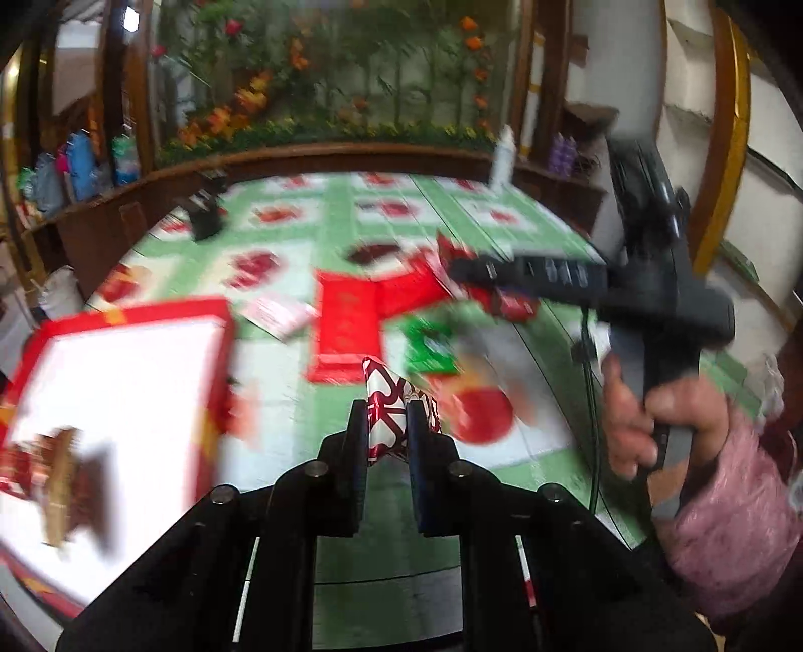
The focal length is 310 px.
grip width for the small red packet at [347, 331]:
5.2 cm
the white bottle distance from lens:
59.5 cm
